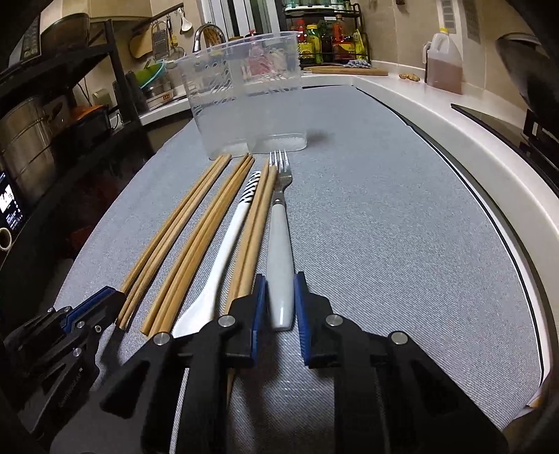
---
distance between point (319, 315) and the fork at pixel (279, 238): 7.6 cm
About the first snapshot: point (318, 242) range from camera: 15.2 cm
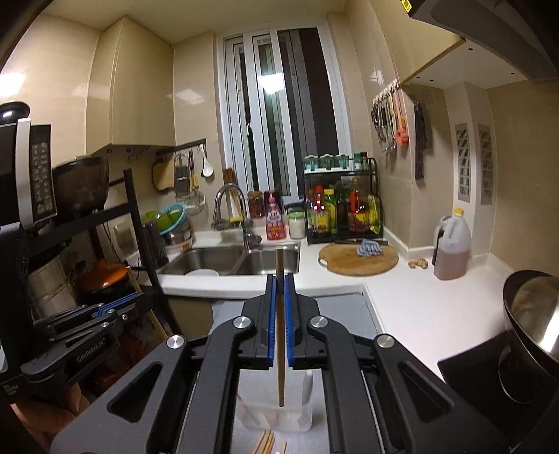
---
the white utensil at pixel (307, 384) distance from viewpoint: 25.3 cm
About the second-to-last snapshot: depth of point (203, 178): 24.3 cm
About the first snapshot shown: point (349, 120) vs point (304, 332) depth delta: 24.6 cm
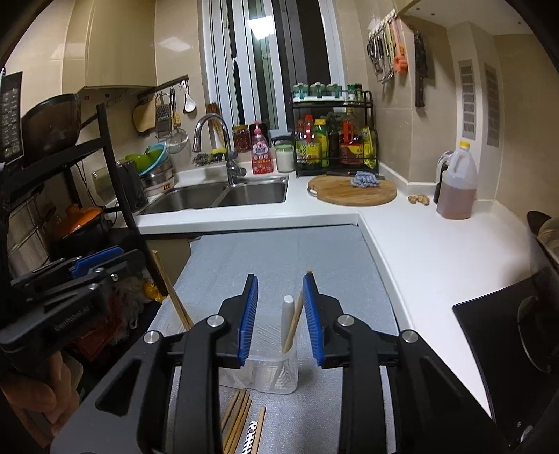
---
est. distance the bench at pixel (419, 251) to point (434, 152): 43.2 cm
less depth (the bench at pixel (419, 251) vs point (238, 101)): The bench at pixel (419, 251)
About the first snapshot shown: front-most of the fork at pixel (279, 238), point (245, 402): Point (245, 402)
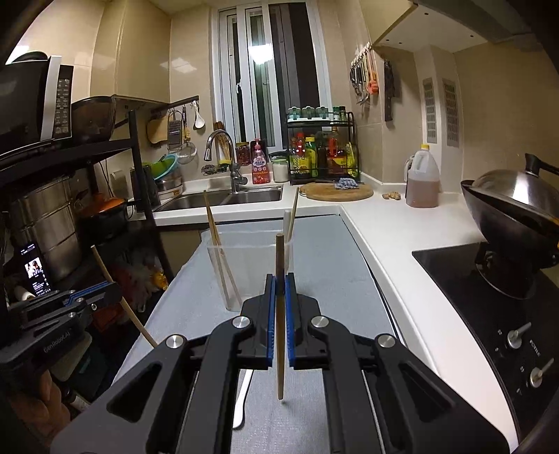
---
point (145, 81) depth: 84.8 cm
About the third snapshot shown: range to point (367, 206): 65.7 cm
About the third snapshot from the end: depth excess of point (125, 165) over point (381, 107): 21.6 cm
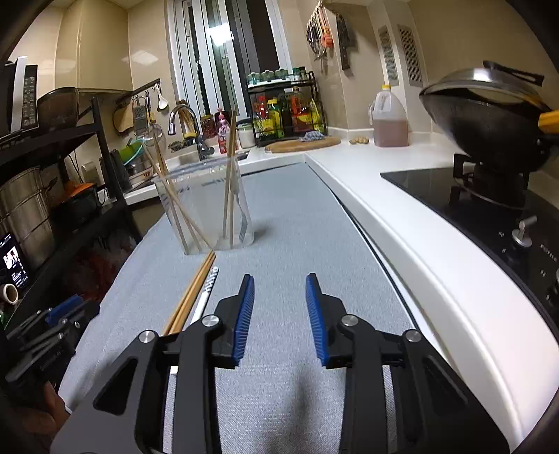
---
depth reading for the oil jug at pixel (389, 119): 64.2 cm
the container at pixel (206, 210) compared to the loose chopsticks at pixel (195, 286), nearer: The loose chopsticks
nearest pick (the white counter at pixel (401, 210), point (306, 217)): The white counter at pixel (401, 210)
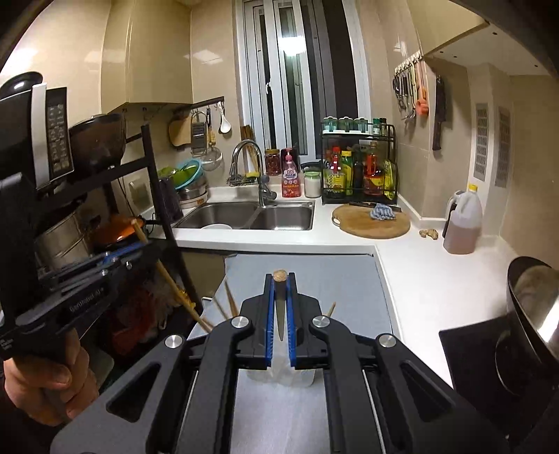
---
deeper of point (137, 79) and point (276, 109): Point (276, 109)
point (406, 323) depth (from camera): 38.9 cm
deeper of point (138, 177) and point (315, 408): Point (138, 177)
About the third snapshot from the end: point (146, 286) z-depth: 88.1 cm
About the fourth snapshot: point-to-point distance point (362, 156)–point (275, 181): 54.7 cm
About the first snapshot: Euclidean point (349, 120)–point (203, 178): 25.9 cm
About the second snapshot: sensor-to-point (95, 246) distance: 74.9 cm
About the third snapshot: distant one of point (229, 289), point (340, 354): Point (229, 289)
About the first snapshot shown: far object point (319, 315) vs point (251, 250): Point (251, 250)
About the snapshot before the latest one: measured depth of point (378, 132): 69.9 cm
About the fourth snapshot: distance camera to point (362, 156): 107.5 cm
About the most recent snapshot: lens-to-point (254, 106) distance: 120.6 cm
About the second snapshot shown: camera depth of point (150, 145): 97.8 cm
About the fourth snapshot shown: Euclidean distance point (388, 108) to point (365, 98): 18.1 cm
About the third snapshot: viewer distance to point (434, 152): 58.7 cm
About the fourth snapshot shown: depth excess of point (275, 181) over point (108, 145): 75.9 cm
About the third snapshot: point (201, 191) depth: 105.0 cm
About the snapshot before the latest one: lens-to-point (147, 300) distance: 27.6 cm
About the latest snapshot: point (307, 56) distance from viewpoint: 97.9 cm
